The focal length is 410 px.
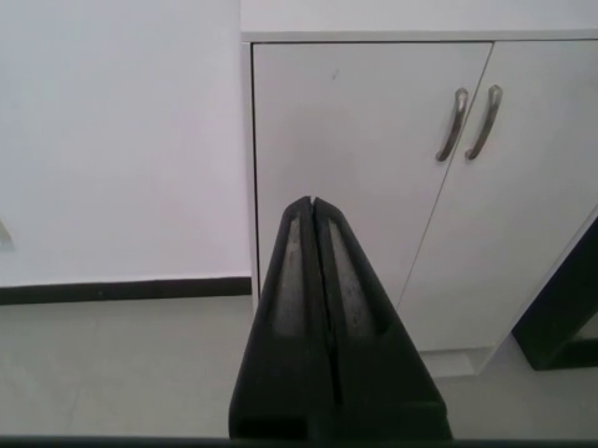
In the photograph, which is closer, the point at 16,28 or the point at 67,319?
the point at 16,28

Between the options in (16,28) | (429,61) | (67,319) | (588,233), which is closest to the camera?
(429,61)

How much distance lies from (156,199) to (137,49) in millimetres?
306

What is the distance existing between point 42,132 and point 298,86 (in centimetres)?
54.4

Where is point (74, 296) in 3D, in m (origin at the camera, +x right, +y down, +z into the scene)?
(-0.569, 0.184, 1.001)

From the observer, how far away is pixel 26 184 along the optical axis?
77.1cm

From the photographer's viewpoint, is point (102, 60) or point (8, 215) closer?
point (102, 60)

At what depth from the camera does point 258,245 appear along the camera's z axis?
549 mm

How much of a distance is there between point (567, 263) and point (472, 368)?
12.48 inches

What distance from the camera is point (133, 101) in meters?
0.683

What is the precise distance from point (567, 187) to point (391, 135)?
0.927 feet

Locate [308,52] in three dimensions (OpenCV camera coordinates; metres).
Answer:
(0.008, -0.160, 0.382)

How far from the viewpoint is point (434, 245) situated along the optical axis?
0.618m

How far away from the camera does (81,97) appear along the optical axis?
66.7cm

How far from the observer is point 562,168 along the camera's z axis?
0.542m

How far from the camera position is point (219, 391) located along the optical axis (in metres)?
0.899

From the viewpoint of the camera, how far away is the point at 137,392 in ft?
2.899

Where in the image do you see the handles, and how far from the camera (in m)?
(457, 126), 0.459 m
